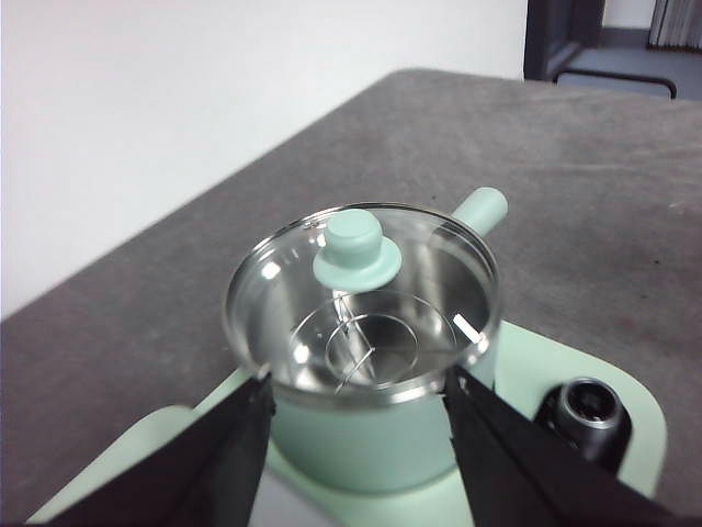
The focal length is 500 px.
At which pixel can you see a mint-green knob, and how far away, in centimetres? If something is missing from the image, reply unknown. (358, 250), 25 cm
